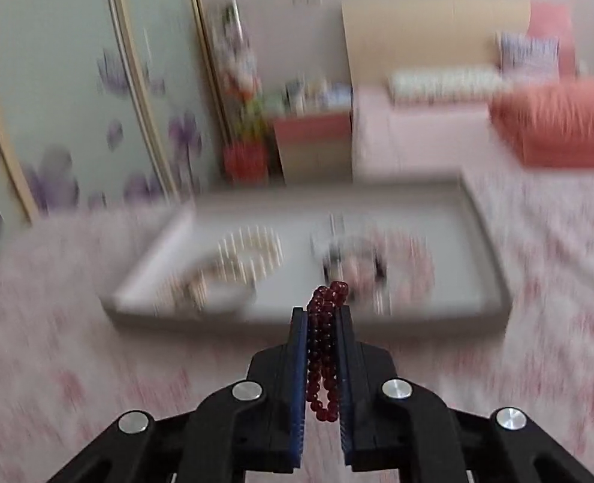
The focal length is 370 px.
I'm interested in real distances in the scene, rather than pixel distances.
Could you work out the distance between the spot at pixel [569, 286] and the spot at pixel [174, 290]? around 356 mm
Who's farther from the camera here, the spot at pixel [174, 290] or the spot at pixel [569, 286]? the spot at pixel [174, 290]
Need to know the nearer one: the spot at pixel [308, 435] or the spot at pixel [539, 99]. the spot at pixel [308, 435]
